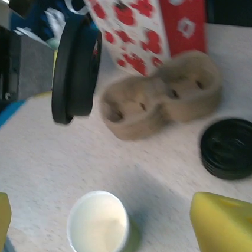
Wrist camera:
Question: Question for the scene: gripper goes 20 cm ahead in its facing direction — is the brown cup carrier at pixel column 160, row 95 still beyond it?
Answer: yes

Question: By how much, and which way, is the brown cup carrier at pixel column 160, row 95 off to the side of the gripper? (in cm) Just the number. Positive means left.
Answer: -11.0

